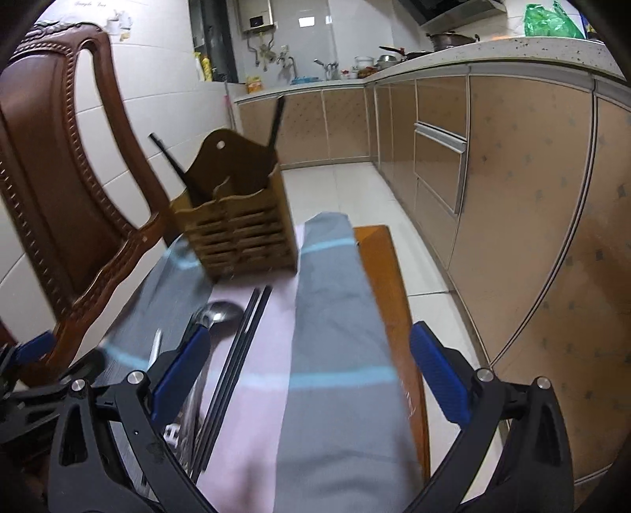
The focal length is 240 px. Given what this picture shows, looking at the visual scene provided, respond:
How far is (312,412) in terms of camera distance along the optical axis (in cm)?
17.3

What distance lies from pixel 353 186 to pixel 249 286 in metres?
1.51

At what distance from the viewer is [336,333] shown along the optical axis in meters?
0.24

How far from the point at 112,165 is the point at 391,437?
3.443 ft

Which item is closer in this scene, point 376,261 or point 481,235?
point 376,261

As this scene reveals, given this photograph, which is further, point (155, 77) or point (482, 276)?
point (155, 77)

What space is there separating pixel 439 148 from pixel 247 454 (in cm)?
89.7

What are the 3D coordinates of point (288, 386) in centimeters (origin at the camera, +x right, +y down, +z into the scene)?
(-2.1, 11.9, 20.1)

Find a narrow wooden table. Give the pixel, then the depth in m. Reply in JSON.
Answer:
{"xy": [390, 296], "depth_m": 0.278}

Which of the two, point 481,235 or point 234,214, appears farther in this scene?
point 481,235

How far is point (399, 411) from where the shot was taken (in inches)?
6.17

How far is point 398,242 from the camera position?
42.55 inches

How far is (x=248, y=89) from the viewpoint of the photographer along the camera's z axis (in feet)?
6.88

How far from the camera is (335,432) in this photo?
0.15m

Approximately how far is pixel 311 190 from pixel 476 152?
1.33m

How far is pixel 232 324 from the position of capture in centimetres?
27.5

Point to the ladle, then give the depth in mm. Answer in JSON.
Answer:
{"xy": [217, 316], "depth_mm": 259}

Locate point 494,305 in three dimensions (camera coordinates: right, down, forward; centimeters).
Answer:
(47.4, 12.6, 49.1)

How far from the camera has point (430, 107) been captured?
68.1 centimetres
